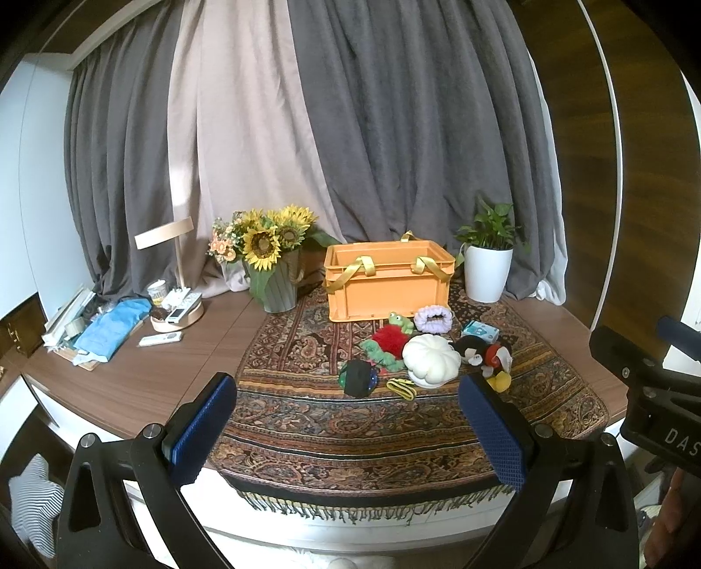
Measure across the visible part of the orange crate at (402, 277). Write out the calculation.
Actual span: about 28.4 cm
Opposite edges: (324, 284), (452, 274)
Apparent span = sqrt((452 - 324)^2 + (284 - 274)^2) = 128 px
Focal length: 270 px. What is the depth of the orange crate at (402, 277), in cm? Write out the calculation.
Depth = focal length * actual span / apparent span = 270 * 28.4 / 128 = 59.9 cm
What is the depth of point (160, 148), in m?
0.63
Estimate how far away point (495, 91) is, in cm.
48.6
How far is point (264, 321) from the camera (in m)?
0.66
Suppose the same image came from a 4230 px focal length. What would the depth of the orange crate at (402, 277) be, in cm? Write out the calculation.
Depth = focal length * actual span / apparent span = 4230 * 28.4 / 128 = 938.5 cm
